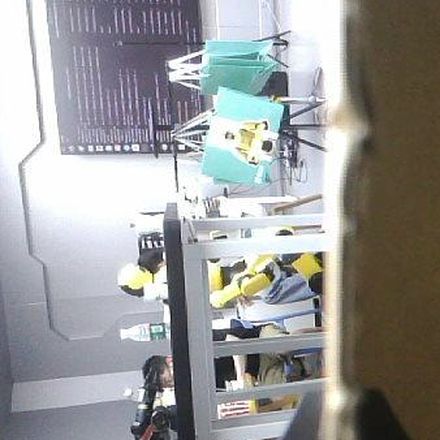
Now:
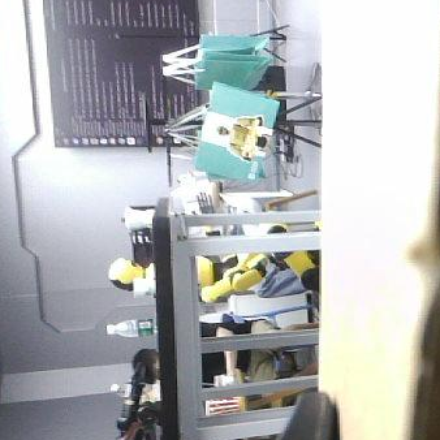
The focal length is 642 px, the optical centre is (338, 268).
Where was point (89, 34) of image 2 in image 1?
[92, 41]
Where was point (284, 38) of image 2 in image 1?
[286, 44]
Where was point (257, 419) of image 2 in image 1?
[267, 421]
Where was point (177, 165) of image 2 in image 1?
[183, 171]
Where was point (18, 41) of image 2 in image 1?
[23, 51]
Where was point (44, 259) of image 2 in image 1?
[53, 267]
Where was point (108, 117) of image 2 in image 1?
[113, 124]
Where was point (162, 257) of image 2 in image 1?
[173, 258]
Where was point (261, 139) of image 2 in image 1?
[266, 143]
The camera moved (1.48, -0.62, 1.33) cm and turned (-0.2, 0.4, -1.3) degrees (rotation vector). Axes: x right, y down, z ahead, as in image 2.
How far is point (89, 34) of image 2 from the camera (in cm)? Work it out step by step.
In image 1: (92, 41)
Lens distortion: small
Without the rotation = (92, 41) rotated by (0.2, -0.4, 1.3) degrees = (92, 32)
Shift in x = 92 − 89 = 3 px, too small to triangulate
Depth ≈ 534.2 cm
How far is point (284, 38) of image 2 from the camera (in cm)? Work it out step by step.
In image 1: (286, 44)
Lens distortion: small
Without the rotation = (286, 44) rotated by (0.2, -0.4, 1.3) degrees = (287, 40)
Shift in x = 287 − 284 = 3 px, too small to triangulate
Depth ≈ 500.7 cm
